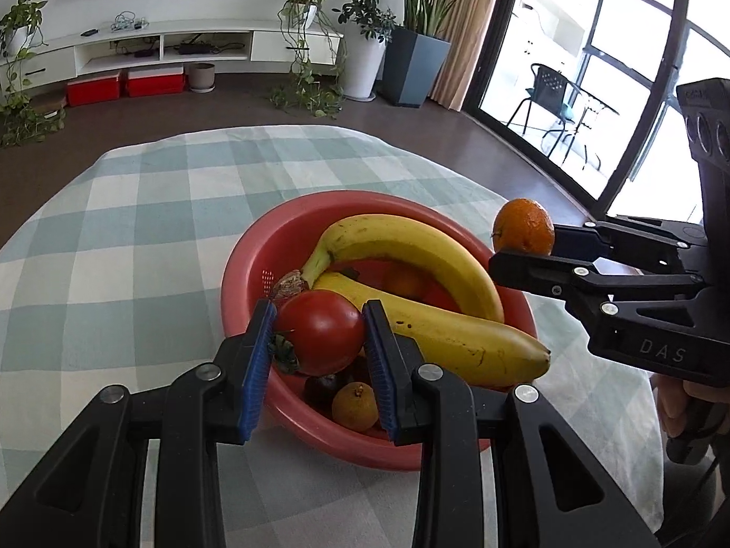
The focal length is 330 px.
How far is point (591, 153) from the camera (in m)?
1.892
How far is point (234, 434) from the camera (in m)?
0.063
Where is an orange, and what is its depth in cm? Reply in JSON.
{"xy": [523, 227], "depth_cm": 13.8}
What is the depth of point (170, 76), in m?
1.563
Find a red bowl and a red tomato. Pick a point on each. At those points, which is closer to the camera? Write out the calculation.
Red bowl: pixel (276, 232), depth ≈ 20.2 cm
Red tomato: pixel (320, 331), depth ≈ 10.4 cm
Compare the depths: 10.4 < 20.2
Closer to the camera: red tomato
